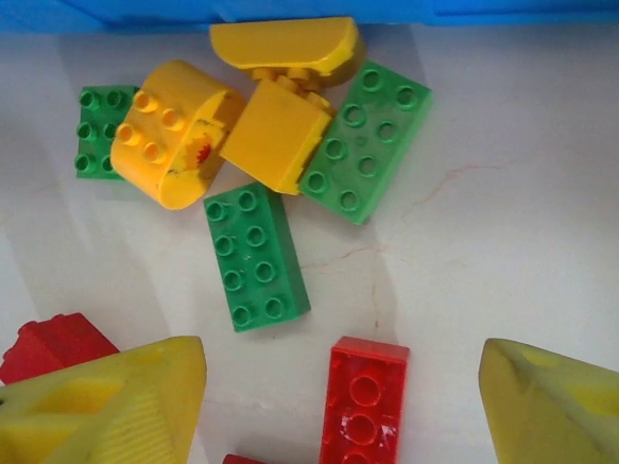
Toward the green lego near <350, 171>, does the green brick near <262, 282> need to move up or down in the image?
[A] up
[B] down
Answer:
A
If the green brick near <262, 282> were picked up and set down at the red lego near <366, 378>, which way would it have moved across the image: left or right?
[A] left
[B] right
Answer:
B
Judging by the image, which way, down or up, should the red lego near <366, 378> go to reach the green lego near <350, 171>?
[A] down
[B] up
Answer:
B
